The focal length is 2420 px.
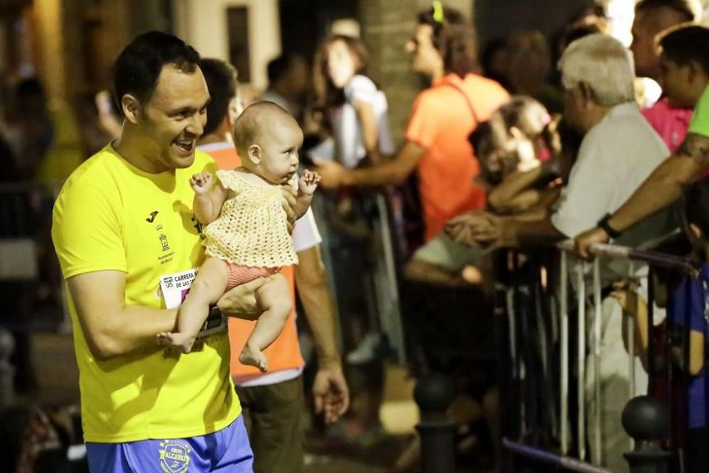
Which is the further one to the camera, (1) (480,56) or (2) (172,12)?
(2) (172,12)

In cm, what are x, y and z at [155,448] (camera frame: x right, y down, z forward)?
(-53, 56, 642)

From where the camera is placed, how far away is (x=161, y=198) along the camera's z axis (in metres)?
6.43

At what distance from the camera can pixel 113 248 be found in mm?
6274

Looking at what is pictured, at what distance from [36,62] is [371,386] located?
20.2 m

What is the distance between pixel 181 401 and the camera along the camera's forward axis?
6.46 m

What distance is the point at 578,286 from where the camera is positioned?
911 cm

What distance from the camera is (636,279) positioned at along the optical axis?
8824 mm

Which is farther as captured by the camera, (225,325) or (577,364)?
(577,364)

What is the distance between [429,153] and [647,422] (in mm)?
5122

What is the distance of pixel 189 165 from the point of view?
256 inches

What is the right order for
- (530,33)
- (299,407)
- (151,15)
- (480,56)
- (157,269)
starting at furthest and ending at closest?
1. (151,15)
2. (480,56)
3. (530,33)
4. (299,407)
5. (157,269)

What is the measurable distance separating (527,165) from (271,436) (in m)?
3.01

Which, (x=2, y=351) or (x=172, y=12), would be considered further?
(x=172, y=12)

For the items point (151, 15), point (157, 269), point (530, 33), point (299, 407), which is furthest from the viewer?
point (151, 15)

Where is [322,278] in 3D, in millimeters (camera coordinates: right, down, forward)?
(-111, 146, 8324)

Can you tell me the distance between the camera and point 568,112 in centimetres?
959

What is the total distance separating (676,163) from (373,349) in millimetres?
4386

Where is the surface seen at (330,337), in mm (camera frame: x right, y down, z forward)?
(-83, 345, 8298)

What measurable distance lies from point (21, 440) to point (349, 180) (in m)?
3.14

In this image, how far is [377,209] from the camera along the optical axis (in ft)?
44.3

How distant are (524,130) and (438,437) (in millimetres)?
2506

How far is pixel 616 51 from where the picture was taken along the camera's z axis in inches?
372
